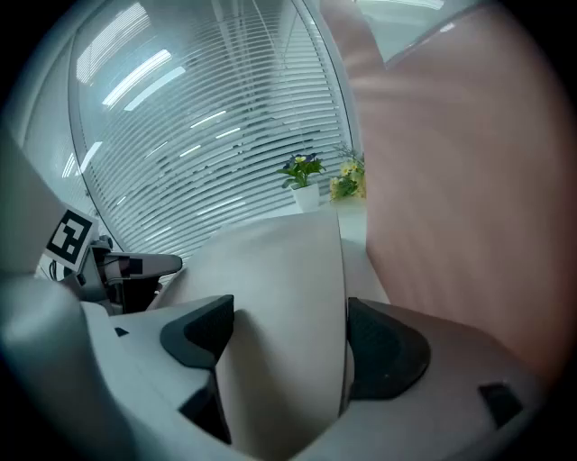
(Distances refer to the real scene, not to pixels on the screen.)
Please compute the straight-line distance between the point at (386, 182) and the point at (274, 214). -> around 0.34m
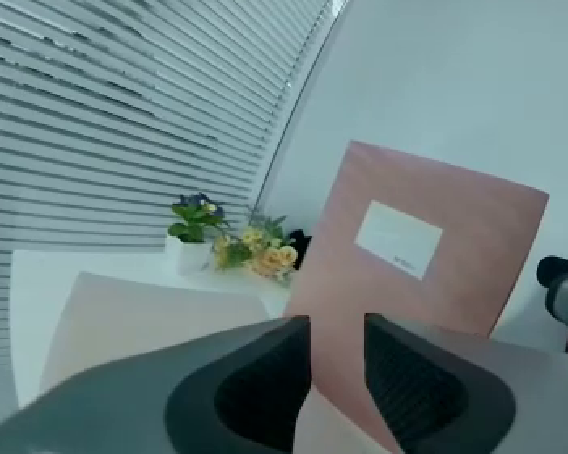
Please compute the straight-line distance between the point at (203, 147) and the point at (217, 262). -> around 0.25m
